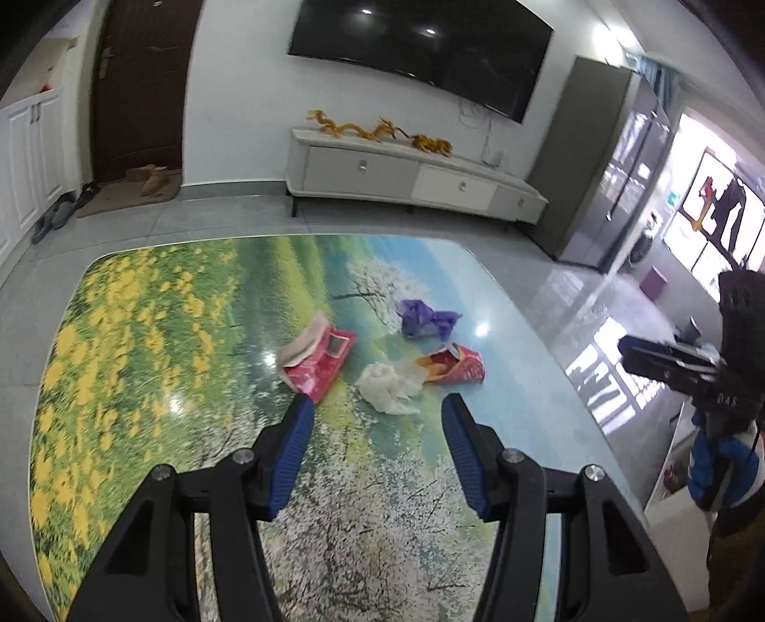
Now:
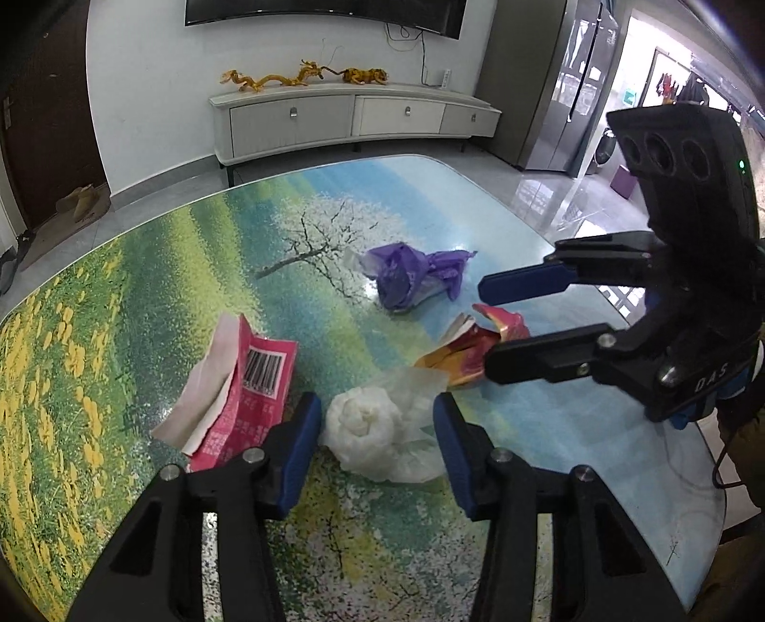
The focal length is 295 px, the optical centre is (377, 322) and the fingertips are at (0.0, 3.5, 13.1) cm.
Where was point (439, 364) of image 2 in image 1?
[425, 366]
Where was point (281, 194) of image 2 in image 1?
[353, 249]
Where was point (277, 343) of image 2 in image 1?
[344, 333]
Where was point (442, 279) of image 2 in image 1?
[439, 326]
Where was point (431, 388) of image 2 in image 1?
[417, 376]
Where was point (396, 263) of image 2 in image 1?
[414, 310]
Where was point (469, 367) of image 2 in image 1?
[441, 372]
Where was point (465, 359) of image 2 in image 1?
[440, 368]
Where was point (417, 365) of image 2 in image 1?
[411, 363]
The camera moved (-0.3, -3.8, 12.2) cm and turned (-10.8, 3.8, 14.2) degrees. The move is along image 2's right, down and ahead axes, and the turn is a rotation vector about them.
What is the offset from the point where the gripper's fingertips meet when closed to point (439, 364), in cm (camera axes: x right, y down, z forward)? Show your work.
Same point in image 1: (425, 366)
Lens distortion: small
Without the rotation = (425, 366) rotated by (10.8, -3.8, -14.2) degrees = (407, 300)
Disparity in y = 300 - 364 = -64 px
Pixels from centre = 300 - 322 = -22 px
Depth = (focal length · move down - pixels from centre · move ahead) / disparity = (295 · (-3.8) - (-22) · 12.2) / (-64) = (-1121 - (-268.4)) / (-64) = -852.6 / (-64) = 13.3 cm
Right of the camera = (x - centre x) · depth / focal length = (439 - 377) · 13.3 / 295 = 2.8 cm
Down from the camera = (y - centre y) · depth / focal length = (364 - 322) · 13.3 / 295 = 1.9 cm
From the fingertips = (right, down, depth) - fingertips = (2.8, 1.9, 13.3) - (0.0, 3.5, 13.1) = (2.8, -1.6, 0.2) cm
Would the fingertips close on that exact spot? maybe
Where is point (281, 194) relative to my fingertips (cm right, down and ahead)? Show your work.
Same point in image 1: (353, 249)
Lens distortion: too large to triangulate
Depth ≈ 23.1 cm
Right of the camera ≈ -8.5 cm
Down from the camera ≈ -11.2 cm
From the fingertips = (right, down, depth) - fingertips = (-8.5, -11.2, 23.1) - (0.0, 3.5, 13.1) = (-8.5, -14.7, 10.0) cm
Would the fingertips close on that exact spot? no
